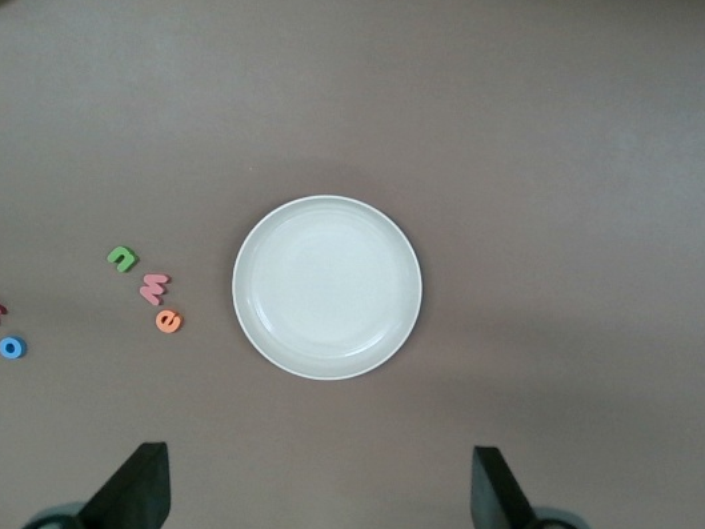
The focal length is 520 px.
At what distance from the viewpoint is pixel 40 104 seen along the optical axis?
0.541m

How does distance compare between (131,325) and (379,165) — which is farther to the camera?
(131,325)

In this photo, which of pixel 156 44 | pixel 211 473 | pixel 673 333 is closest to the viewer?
pixel 156 44

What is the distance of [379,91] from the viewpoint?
1.744 ft

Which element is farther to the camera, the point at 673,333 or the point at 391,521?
the point at 391,521

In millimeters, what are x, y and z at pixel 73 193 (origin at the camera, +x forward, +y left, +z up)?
(556, 300, 76)

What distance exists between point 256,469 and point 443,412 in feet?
0.754

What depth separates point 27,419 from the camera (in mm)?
602

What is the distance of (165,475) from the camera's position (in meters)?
0.152

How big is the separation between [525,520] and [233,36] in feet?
1.734

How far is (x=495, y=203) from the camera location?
0.548m

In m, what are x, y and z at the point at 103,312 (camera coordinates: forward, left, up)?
(0.578, 0.279, -0.054)

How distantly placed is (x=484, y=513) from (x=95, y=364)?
564 mm

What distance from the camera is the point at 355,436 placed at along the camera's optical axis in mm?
596

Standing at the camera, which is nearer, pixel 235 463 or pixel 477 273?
pixel 477 273

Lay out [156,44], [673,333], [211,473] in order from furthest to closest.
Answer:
[211,473] → [673,333] → [156,44]

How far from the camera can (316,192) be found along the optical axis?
55.1 centimetres

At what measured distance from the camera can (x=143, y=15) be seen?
524mm

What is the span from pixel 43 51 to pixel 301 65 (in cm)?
26.7

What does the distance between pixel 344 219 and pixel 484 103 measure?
7.39 inches

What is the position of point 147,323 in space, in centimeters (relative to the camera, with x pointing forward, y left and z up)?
(57.9, 23.0, -6.6)

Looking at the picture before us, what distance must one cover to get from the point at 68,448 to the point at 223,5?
0.528 metres

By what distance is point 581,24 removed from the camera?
517 millimetres
